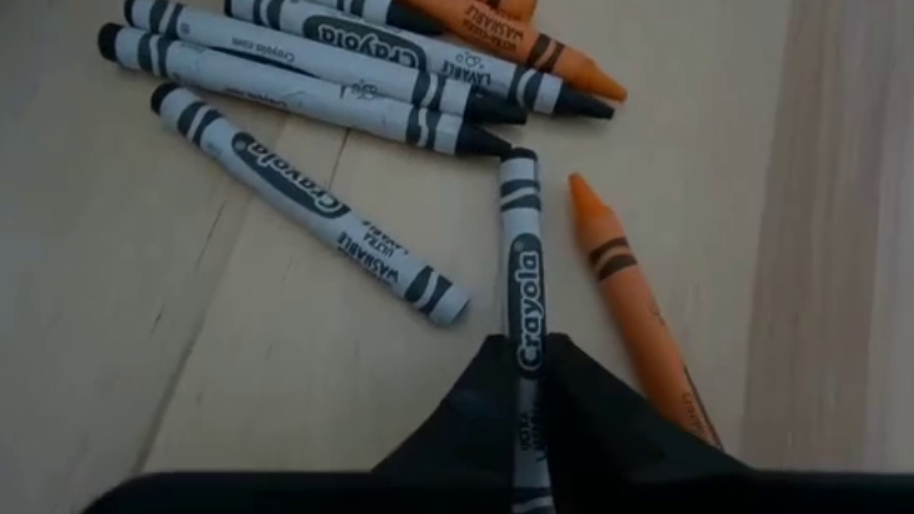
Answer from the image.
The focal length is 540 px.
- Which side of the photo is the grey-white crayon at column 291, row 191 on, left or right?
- left
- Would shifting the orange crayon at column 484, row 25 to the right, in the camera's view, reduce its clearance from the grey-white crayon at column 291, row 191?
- no
